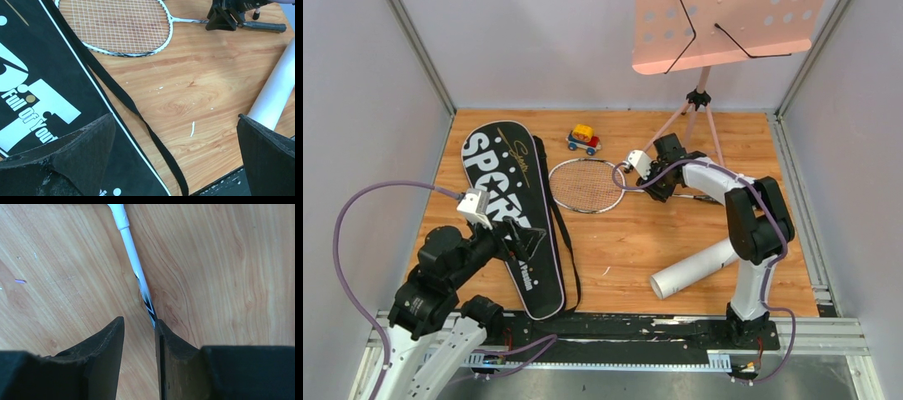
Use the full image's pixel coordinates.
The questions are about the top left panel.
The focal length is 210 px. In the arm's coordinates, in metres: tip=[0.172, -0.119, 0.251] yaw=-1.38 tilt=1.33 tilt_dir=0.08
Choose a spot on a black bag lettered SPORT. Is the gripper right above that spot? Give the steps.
Black bag lettered SPORT: pixel (14, 71)
Where the gripper would land: (120, 154)
Gap right in the picture ≈ -0.168 m
Gap up in the picture ≈ 0.110 m
Picture right, in the arm's axes = (cos(yaw), sin(yaw)) = (cos(-1.38), sin(-1.38)) = (0.190, -0.982)
Picture up, in the arm's axes = (-sin(yaw), cos(yaw)) = (0.982, 0.190)
Move = gap right · picture right + gap up · picture up = -0.168 · (0.190, -0.982) + 0.110 · (0.982, 0.190) = (0.076, 0.186) m
New position = tip + move = (0.172, -0.119) + (0.076, 0.186) = (0.248, 0.067) m
Length of the move = √(0.076² + 0.186²) = 0.201 m
Lined up (within 0.02 m)? 0.201 ≥ 0.02, so no
